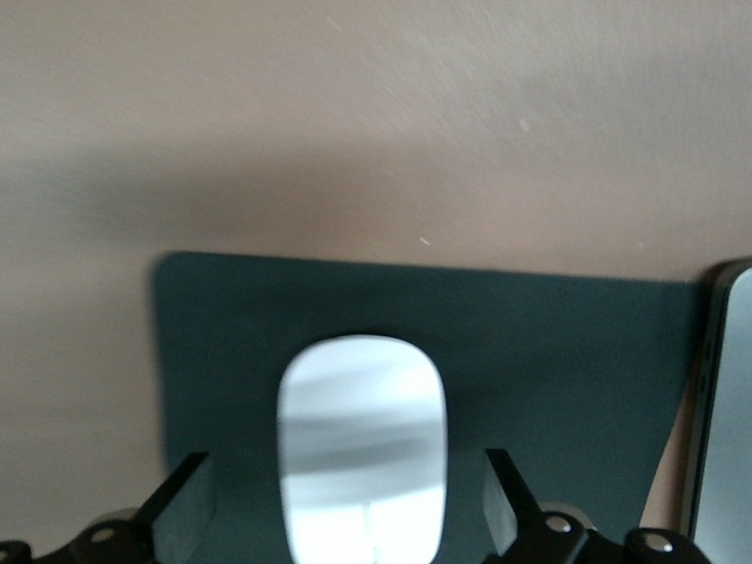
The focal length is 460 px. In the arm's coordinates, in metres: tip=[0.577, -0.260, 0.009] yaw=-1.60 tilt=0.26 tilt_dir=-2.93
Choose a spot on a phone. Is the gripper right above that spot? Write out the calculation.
Phone: pixel (717, 505)
Spot straight below the gripper: (351, 459)
Error right in the image ≈ 0.158 m
Error up in the image ≈ -0.045 m
Image right, in the arm's axes = (cos(yaw), sin(yaw)) = (cos(-1.60), sin(-1.60)) = (-0.029, -1.000)
Image up, in the arm's axes = (-sin(yaw), cos(yaw)) = (1.000, -0.029)
Move = error right × image right + error up × image up = 0.158 × (-0.029, -1.000) + (-0.045) × (1.000, -0.029) = (-0.050, -0.157) m
Goal = tip + move = (0.577, -0.260) + (-0.050, -0.157) = (0.527, -0.417) m
Distance to move = √((-0.050)² + (-0.157)²) = 0.165 m
Lined up (within 0.02 m)? 0.165 ≥ 0.02, so no
